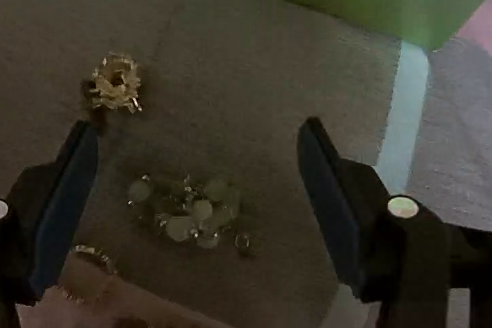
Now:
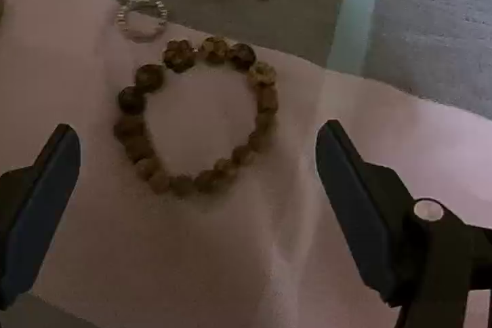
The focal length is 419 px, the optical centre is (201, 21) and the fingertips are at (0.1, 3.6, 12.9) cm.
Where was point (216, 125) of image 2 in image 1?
out of view
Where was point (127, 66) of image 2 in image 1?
out of view
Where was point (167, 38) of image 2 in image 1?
[116, 309]
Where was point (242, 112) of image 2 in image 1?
out of view
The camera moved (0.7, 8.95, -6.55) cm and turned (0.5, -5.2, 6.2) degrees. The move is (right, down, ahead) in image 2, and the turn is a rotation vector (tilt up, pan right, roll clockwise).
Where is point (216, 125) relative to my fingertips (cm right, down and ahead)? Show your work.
Match in image 1: out of view, so can't triangulate
Depth by eye ≈ 15.6 cm
Right of the camera = (x - centre x) × depth / focal length = (216 - 201) × 15.6 / 419 = 0.6 cm
Down from the camera = (y - centre y) × depth / focal length = (125 - 21) × 15.6 / 419 = 3.9 cm
From the fingertips = (right, down, depth) - fingertips = (0.6, 3.9, 15.6) - (0.1, 3.6, 12.9) = (0.5, 0.3, 2.7) cm
Between the fingers? no
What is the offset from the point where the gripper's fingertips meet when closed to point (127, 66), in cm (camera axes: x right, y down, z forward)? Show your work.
Match in image 1: out of view, so can't triangulate
Depth by eye ≈ 17.3 cm
Right of the camera = (x - centre x) × depth / focal length = (127 - 201) × 17.3 / 419 = -3.1 cm
Down from the camera = (y - centre y) × depth / focal length = (66 - 21) × 17.3 / 419 = 1.9 cm
From the fingertips = (right, down, depth) - fingertips = (-3.1, 1.9, 17.3) - (0.1, 3.6, 12.9) = (-3.2, -1.7, 4.4) cm
Between the fingers? no
